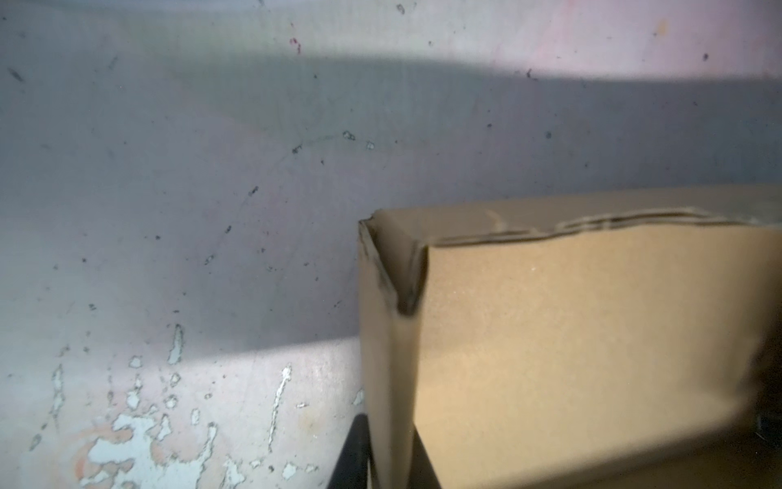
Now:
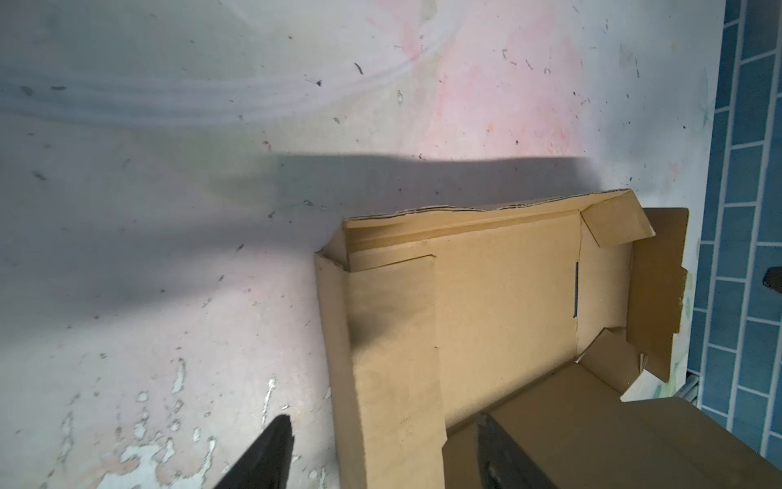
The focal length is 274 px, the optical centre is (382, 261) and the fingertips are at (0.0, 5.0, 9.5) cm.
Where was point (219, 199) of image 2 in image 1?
[227, 122]
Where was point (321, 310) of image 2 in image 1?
[358, 305]
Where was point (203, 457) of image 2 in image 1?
[202, 443]
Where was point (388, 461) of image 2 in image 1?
out of view
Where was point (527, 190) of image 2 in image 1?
[707, 142]
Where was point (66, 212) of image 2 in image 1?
[45, 124]
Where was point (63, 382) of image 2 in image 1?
[52, 331]
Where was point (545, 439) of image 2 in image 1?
out of view
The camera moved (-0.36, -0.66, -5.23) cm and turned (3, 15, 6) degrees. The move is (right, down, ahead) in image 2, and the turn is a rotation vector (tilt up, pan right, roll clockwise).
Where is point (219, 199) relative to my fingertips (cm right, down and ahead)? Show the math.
Match in image 1: (227, 122)
Lens distortion: small
Without the rotation = (227, 122) rotated by (-3, -15, -6) degrees = (102, 135)
Parallax in x = 102 − 219 = -117 px
Pixels from centre = 102 − 382 = -280 px
Depth = (focal length × move right − pixels from centre × move ahead) ÷ parallax = (274 × (-0.36) − (-280) × (-5.23)) ÷ (-117) = (-98.64 − 1464.4) ÷ (-117) = -1563.04 ÷ (-117) = 13.4 cm
Right of the camera ≈ -8.0 cm
Down from the camera ≈ -2.8 cm
Offset = (right, down, depth) − fingertips = (-8.0, -2.8, 13.4) − (0.0, 5.0, 9.5) = (-8.0, -7.8, 3.9) cm
Would closing now pinch that exact spot? no
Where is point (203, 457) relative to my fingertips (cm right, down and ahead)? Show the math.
Match in image 1: (202, 443)
Lens distortion: small
Without the rotation = (202, 443) rotated by (-3, -15, -6) degrees = (92, 542)
Parallax in x = 92 − 203 = -111 px
Pixels from centre = 92 − 382 = -290 px
Depth = (focal length × move right − pixels from centre × move ahead) ÷ parallax = (274 × (-0.36) − (-290) × (-5.23)) ÷ (-111) = (-98.64 − 1516.7) ÷ (-111) = -1615.34 ÷ (-111) = 14.6 cm
Right of the camera ≈ -9.5 cm
Down from the camera ≈ 9.7 cm
Offset = (right, down, depth) − fingertips = (-9.5, 9.7, 14.6) − (0.0, 5.0, 9.5) = (-9.5, 4.7, 5.1) cm
Would closing now pinch that exact spot? no
